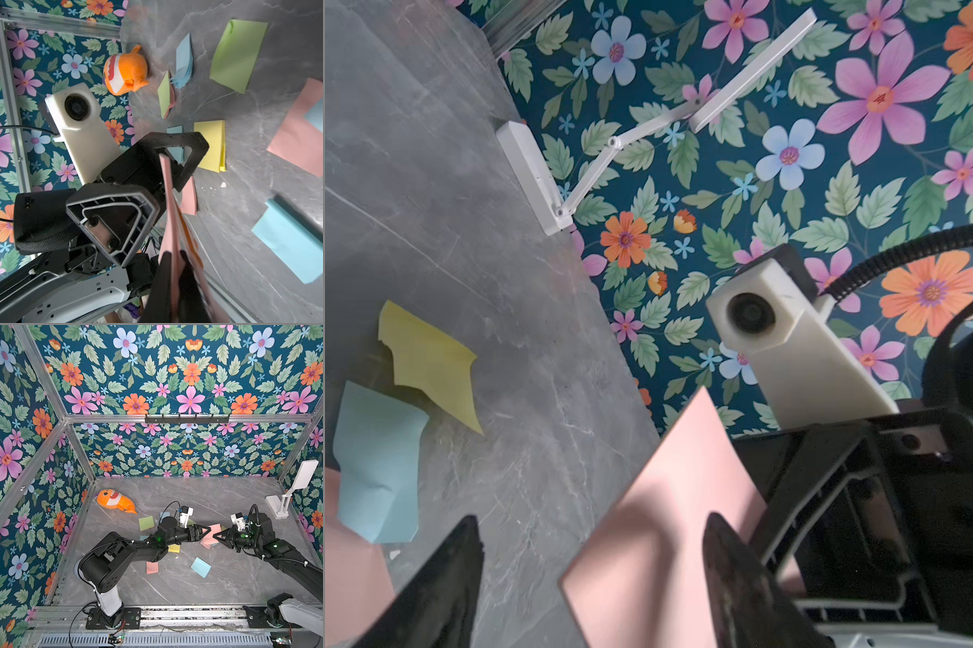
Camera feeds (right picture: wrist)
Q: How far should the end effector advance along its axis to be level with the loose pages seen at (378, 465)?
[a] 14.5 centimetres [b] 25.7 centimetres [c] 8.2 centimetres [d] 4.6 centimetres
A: c
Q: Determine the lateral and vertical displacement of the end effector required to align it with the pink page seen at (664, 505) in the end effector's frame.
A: 1.7 centimetres right, 0.5 centimetres up.
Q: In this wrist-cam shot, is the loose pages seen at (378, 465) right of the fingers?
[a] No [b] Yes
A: a
